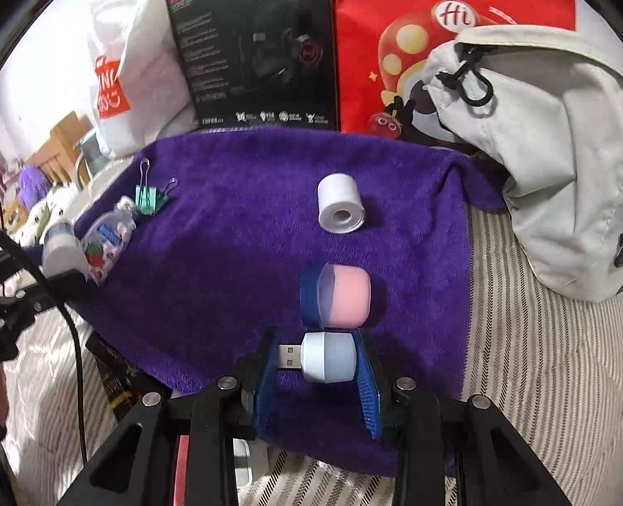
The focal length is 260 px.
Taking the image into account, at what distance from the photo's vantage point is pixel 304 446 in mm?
87

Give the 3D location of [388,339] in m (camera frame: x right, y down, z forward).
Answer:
(0.040, 0.045, 0.123)

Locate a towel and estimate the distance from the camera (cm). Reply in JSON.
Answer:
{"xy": [237, 254], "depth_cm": 16.8}

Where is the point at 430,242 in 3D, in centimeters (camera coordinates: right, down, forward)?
(7.7, -0.8, 15.3)

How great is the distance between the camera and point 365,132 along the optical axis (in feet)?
0.769

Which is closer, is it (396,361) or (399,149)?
(396,361)

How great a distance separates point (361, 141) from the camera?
0.610 feet

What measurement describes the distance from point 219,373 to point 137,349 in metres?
0.058

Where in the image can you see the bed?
(531, 361)

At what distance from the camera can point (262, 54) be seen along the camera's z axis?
0.210m

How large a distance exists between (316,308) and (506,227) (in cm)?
17.4

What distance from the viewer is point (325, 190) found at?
0.162m

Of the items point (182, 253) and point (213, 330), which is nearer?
point (213, 330)

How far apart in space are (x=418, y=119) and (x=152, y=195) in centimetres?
25.8

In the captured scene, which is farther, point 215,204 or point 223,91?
point 223,91

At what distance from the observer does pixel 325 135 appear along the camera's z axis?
195 mm

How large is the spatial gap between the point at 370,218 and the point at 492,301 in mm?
103

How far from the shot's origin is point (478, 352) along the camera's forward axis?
11.5 centimetres

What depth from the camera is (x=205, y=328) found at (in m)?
0.138
